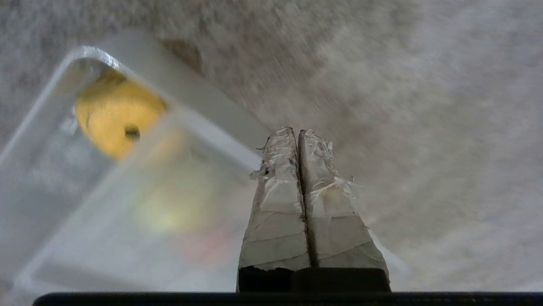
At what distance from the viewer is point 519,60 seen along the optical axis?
29.5 cm

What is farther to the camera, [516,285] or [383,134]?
[516,285]

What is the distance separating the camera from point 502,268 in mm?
627

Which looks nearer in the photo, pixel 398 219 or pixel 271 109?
pixel 271 109

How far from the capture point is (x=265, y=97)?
24.3cm

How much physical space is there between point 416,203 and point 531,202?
0.244 metres

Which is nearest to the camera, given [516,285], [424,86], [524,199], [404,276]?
[424,86]

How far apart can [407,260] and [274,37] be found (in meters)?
0.471

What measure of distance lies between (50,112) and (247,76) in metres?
0.155

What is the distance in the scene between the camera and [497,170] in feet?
1.325

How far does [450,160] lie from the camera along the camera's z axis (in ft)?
1.220

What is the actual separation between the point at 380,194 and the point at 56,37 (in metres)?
0.379

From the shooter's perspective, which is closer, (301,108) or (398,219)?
(301,108)

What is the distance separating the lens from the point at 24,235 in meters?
0.266

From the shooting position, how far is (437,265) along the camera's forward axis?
0.538 metres

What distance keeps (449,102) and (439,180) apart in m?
0.132

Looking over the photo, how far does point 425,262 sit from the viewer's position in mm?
518

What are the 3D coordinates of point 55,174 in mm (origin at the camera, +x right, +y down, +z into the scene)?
(-191, 17, 237)

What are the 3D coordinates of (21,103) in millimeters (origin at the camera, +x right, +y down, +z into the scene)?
(-186, -39, 199)

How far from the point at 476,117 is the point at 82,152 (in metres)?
0.430

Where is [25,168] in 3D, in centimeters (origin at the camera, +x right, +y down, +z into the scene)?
(-20.9, 1.1, 22.8)

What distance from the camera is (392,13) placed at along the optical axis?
23.1 cm

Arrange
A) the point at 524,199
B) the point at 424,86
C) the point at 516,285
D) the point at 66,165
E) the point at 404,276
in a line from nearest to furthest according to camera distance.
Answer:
the point at 66,165 < the point at 424,86 < the point at 524,199 < the point at 404,276 < the point at 516,285
